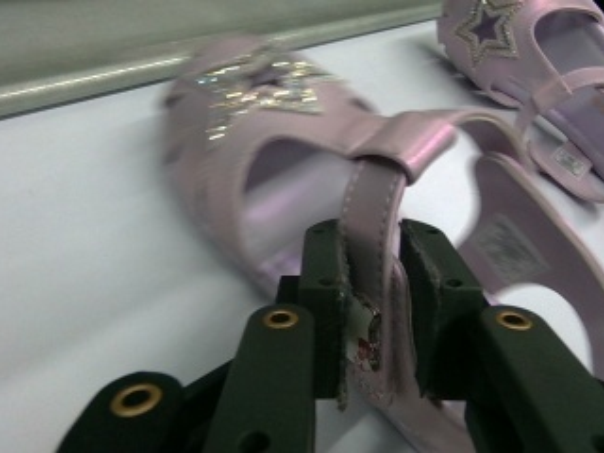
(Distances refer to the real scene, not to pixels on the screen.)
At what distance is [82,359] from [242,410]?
0.092m

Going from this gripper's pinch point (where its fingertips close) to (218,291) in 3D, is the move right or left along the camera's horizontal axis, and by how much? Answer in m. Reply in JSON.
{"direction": "left", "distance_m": 0.048}

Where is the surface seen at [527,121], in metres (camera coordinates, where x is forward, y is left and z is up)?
(0.206, -0.119, 0.055)

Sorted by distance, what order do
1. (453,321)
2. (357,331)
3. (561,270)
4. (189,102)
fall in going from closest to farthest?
1. (453,321)
2. (357,331)
3. (561,270)
4. (189,102)

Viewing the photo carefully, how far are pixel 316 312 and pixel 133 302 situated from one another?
0.276 feet

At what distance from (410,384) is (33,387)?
3.97 inches

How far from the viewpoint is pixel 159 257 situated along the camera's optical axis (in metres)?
0.146

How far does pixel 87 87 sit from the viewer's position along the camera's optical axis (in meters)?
0.179

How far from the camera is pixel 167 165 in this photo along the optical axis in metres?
0.171

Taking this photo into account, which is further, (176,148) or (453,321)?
(176,148)

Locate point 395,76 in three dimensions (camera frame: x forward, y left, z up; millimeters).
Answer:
(249, -58, 93)

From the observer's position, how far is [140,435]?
51 millimetres

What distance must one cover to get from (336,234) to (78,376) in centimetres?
8.6

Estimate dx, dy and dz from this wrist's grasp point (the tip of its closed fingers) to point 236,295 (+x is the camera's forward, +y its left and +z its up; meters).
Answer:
(0.031, 0.041, -0.016)

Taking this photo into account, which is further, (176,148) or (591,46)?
(591,46)

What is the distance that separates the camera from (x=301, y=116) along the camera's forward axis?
11.3cm

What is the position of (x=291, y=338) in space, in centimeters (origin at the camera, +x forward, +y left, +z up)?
(6.3, 0.1, -1.7)

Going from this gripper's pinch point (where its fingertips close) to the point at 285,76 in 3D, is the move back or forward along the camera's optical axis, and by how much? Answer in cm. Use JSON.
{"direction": "forward", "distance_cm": 2.6}

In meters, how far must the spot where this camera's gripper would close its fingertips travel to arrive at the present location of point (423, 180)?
0.100

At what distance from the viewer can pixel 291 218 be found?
14.1 cm

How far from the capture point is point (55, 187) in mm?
154

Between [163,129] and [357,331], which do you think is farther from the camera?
[163,129]

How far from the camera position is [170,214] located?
0.158 m

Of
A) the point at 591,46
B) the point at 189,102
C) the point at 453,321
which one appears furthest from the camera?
the point at 591,46

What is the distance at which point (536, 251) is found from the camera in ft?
0.417

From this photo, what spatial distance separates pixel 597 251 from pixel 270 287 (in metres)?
0.173

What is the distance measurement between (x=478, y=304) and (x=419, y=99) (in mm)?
198
